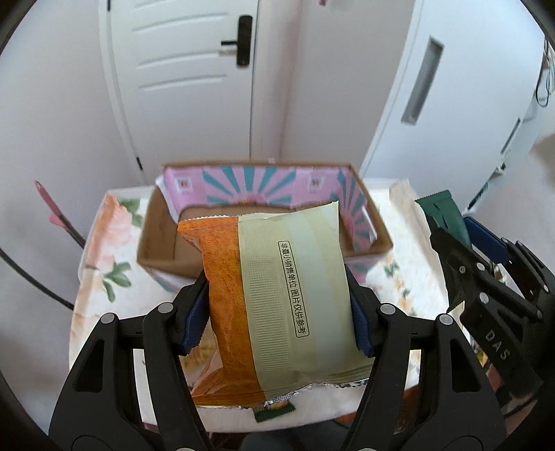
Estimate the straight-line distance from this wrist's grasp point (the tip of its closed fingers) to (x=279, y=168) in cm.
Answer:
22.3

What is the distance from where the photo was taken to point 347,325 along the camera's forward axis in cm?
7.7

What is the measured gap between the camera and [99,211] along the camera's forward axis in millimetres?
297

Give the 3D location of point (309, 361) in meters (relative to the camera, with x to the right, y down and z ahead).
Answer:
(0.013, 0.061, 0.071)

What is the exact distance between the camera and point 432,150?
1.388 feet

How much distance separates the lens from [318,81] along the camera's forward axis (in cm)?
60.7

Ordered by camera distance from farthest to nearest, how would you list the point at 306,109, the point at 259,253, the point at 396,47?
the point at 306,109 → the point at 396,47 → the point at 259,253

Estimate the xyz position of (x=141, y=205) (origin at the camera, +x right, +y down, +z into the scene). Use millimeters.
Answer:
(-271, -12, 362)

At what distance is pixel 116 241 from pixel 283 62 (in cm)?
102.2

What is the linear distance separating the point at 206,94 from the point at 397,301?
3.735ft

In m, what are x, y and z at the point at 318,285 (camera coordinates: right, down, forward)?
(0.017, 0.032, 0.087)

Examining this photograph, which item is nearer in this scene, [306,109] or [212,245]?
[212,245]

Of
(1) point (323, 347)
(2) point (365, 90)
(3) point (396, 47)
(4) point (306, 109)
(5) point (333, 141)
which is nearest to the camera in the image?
(1) point (323, 347)

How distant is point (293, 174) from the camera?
33.7cm

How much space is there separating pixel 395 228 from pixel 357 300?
377 millimetres

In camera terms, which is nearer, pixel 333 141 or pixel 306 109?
pixel 333 141

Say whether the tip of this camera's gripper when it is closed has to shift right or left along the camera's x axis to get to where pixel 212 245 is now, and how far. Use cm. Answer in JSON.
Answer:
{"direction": "left", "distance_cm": 3.1}

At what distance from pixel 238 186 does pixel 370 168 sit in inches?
11.64

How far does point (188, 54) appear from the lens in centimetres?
75.0

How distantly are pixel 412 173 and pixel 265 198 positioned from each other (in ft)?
1.325

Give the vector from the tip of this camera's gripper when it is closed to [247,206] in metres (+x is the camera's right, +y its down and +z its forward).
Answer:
(-0.054, -0.043, 0.251)

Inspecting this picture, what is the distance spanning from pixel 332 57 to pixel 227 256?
2.064ft

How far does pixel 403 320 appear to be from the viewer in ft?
0.204

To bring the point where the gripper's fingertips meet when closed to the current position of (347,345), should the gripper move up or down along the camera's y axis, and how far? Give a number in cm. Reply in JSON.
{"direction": "down", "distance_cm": 2.2}

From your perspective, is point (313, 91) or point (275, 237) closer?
point (275, 237)

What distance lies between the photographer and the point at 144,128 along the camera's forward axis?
99.2 cm

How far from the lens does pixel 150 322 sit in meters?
0.061
